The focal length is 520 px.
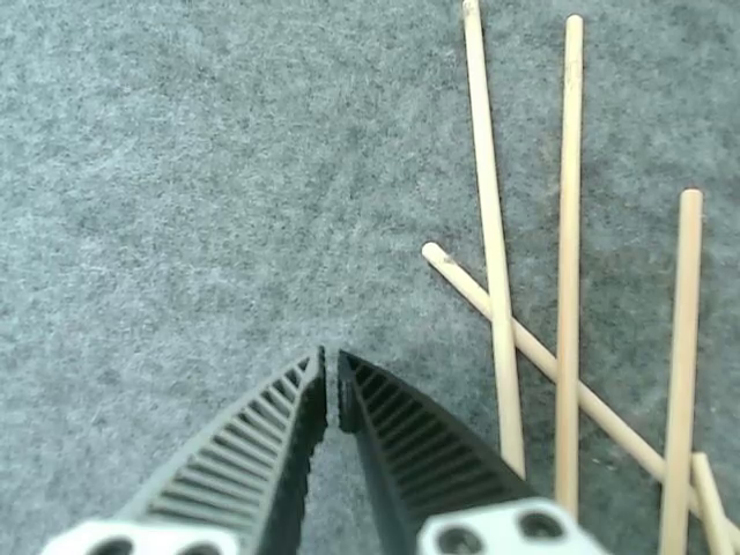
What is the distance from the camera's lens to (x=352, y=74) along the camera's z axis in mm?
171

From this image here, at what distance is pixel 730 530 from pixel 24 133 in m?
0.232

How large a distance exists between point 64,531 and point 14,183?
0.335ft

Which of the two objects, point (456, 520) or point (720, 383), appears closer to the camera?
point (456, 520)

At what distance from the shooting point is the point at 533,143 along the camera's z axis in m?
0.166

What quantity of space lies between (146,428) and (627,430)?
0.131m

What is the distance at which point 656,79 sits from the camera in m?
0.173

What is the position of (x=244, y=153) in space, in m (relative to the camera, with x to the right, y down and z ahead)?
(-0.039, -0.039, 0.164)

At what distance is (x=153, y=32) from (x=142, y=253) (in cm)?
7.7

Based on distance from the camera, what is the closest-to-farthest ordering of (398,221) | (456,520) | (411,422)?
1. (456,520)
2. (411,422)
3. (398,221)

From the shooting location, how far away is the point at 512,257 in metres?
0.157

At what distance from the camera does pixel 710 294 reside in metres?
0.155

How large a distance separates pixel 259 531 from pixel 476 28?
0.159 meters

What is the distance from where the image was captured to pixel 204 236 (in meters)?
0.157

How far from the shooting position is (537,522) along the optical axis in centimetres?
7.4

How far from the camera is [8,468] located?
13.9 centimetres

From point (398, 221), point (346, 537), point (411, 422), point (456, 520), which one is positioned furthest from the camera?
point (398, 221)

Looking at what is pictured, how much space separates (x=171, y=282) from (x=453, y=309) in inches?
3.26

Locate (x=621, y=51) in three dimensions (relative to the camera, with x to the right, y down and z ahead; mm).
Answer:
(85, -76, 176)

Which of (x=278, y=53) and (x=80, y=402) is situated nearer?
(x=80, y=402)

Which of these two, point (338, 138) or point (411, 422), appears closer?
point (411, 422)

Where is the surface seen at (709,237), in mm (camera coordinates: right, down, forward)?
(103, -12, 159)

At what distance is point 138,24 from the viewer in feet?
0.574
